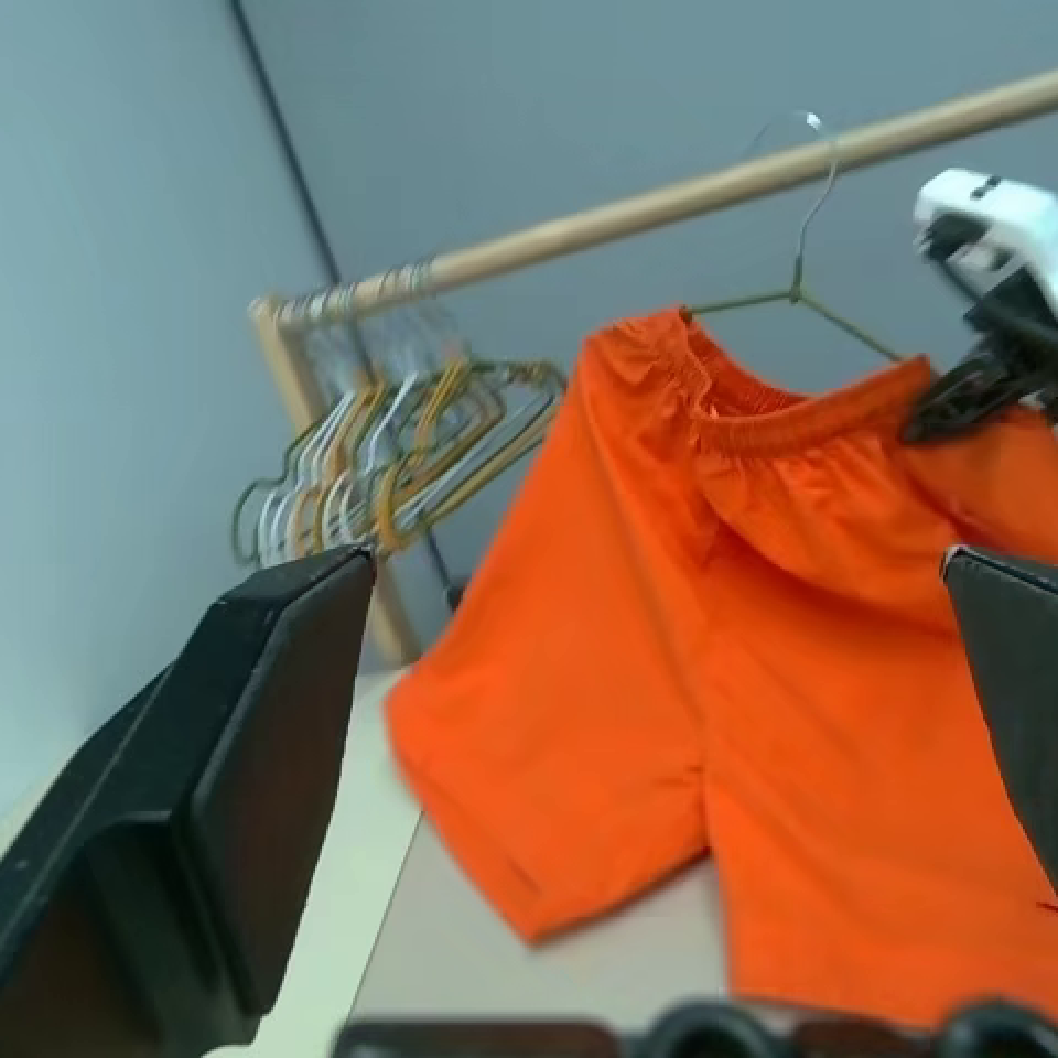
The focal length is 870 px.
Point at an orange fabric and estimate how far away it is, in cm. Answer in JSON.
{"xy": [702, 655], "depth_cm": 47.1}
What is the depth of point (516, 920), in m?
0.413
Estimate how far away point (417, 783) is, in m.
0.503
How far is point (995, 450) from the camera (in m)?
0.412
